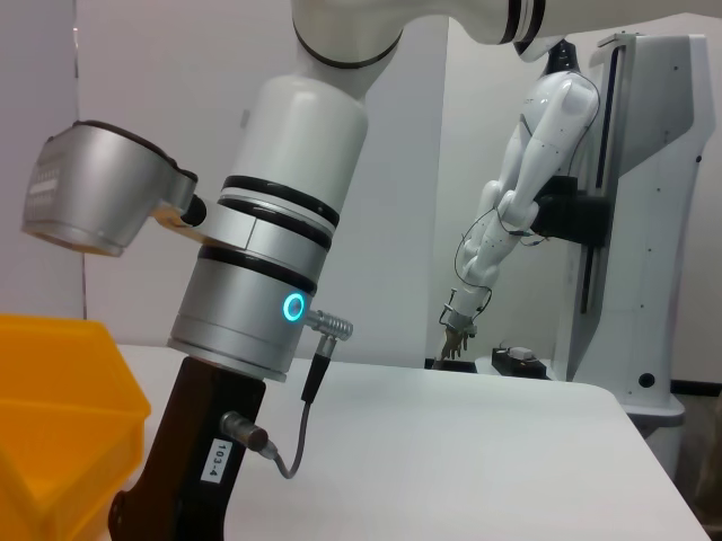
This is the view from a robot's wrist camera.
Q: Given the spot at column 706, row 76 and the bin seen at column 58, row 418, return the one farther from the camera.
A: The spot at column 706, row 76 lies farther out.
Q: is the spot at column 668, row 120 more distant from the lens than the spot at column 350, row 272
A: yes
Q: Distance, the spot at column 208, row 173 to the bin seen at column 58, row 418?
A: Just about 0.35 meters.
